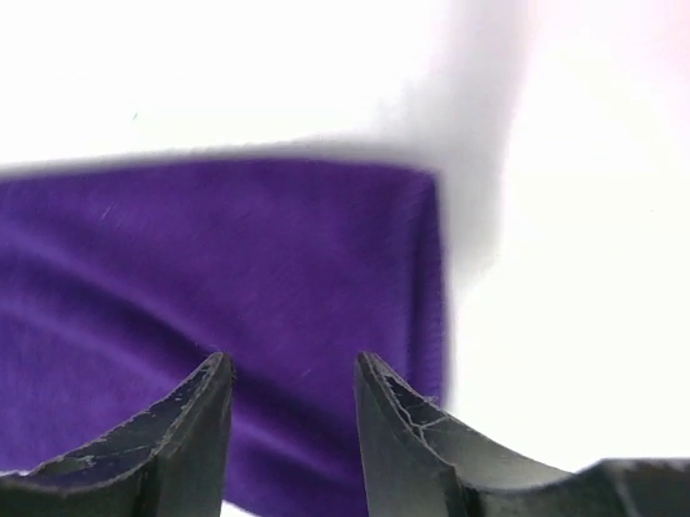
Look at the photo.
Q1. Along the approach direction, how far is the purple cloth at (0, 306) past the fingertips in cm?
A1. 6.1 cm

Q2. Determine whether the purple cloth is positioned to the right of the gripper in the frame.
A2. no

